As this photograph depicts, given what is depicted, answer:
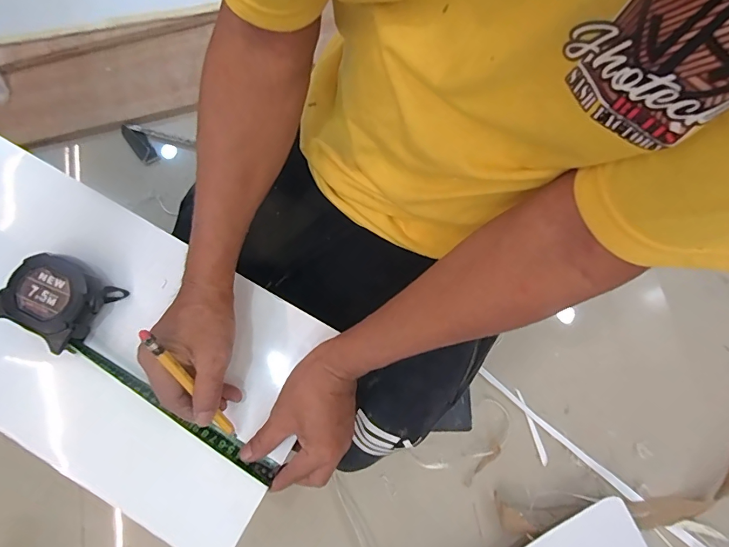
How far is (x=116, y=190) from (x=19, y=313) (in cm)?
42.0

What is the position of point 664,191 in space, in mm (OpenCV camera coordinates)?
(148, -40, 218)

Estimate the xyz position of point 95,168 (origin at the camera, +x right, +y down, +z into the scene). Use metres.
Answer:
(-0.485, -0.189, 0.745)

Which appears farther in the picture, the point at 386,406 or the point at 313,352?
the point at 386,406

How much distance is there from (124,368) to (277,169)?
0.250 m

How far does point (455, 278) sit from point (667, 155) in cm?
14.8

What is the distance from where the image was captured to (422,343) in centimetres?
34.4

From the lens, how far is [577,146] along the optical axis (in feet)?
0.818

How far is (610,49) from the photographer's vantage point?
0.200 metres

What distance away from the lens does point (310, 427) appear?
37.0cm

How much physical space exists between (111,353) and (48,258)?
111mm

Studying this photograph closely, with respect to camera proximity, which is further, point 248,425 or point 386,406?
point 386,406

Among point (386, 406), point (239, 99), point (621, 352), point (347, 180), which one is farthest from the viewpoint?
point (621, 352)

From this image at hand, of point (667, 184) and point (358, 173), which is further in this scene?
point (358, 173)

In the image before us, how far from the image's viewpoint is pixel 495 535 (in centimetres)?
63.9

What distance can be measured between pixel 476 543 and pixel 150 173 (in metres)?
0.823

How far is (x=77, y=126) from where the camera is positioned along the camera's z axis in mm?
757

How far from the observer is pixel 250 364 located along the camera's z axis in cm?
43.2

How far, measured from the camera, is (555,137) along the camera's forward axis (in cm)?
25.4

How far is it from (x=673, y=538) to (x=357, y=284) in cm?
65.5

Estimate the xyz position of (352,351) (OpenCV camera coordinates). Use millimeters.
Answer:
(-12, 68, 367)

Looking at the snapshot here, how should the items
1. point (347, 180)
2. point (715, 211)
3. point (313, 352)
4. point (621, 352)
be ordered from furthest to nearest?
point (621, 352)
point (347, 180)
point (313, 352)
point (715, 211)

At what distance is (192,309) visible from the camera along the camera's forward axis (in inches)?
14.48
